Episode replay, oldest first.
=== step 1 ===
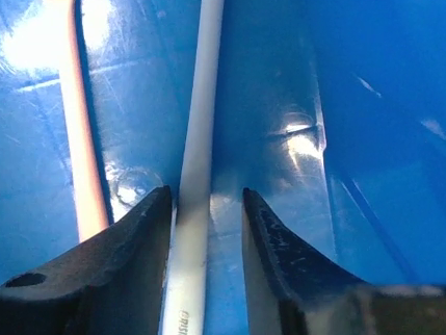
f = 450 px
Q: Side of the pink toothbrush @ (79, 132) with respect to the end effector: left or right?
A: Going by the photo, left.
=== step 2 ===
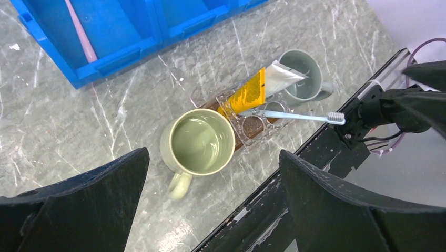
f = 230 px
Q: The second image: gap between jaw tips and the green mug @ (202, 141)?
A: The green mug @ (202, 141) is 23.9 cm away.
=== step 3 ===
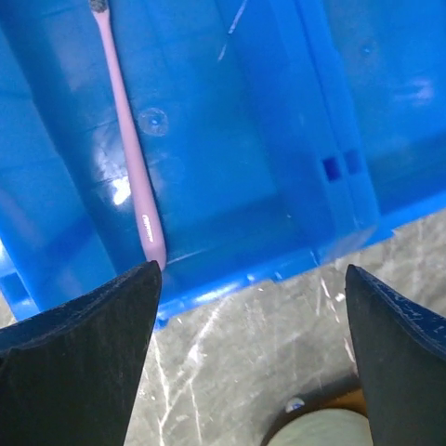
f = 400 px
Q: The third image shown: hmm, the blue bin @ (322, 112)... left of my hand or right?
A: Pretty sure it's right.
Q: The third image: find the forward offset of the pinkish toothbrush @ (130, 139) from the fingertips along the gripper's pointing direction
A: Something like 12.1 cm.
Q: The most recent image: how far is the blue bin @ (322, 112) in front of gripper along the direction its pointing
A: The blue bin @ (322, 112) is 6.4 cm ahead.
